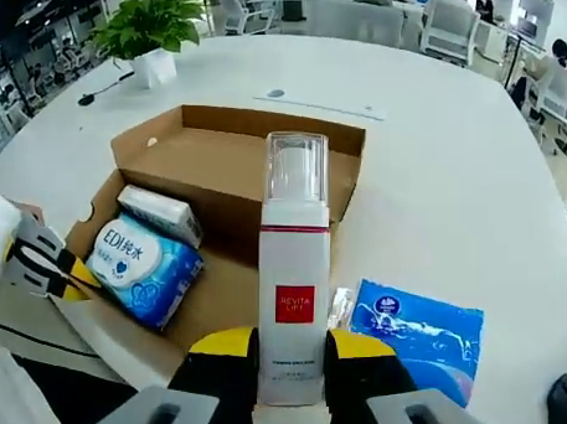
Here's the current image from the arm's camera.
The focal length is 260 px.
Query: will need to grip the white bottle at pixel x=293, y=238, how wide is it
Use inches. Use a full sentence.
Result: The white bottle at pixel x=293, y=238 is roughly 1.1 in across.
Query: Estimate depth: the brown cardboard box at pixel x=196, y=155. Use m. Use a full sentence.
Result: Seen from the camera, the brown cardboard box at pixel x=196, y=155 lies at a depth of 0.323 m.
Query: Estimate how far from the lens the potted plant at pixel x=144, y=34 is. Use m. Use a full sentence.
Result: The potted plant at pixel x=144, y=34 is at a depth of 0.541 m.
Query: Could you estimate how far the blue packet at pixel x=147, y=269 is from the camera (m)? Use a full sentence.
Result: From the viewpoint of this photo, the blue packet at pixel x=147, y=269 is 0.241 m away.
